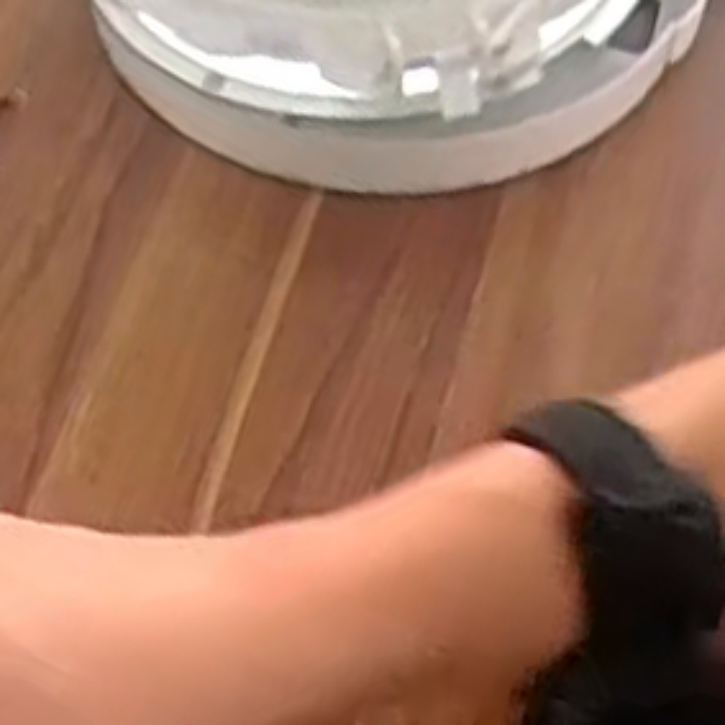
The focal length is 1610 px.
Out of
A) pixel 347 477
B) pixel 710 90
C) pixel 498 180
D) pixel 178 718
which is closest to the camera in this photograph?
pixel 178 718

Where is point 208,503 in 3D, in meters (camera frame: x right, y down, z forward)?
(-0.044, 0.041, 0.461)

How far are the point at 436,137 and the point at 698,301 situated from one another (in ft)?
0.357

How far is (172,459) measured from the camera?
1.531 feet

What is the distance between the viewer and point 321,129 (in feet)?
1.637

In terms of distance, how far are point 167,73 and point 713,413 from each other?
218 mm

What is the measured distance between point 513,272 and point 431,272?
1.04 inches

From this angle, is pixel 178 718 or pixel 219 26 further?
pixel 219 26

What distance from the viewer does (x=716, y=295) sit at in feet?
1.768

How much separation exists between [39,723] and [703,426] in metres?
0.173

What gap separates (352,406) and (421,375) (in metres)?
0.023

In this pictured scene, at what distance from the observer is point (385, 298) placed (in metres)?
0.494

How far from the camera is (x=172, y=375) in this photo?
18.84 inches

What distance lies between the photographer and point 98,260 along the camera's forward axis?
50.3cm

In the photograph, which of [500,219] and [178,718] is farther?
[500,219]

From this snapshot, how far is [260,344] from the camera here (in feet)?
1.581

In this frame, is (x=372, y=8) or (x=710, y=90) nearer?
(x=372, y=8)

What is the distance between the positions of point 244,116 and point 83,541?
199 mm

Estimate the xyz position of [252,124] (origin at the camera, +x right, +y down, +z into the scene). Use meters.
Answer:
(-0.034, -0.074, 0.505)

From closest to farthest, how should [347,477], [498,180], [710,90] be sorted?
[347,477] < [498,180] < [710,90]

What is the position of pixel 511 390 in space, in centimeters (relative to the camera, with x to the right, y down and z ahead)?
(4.5, 0.9, 48.7)

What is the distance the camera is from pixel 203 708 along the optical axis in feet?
0.993

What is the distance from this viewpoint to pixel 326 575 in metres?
0.319
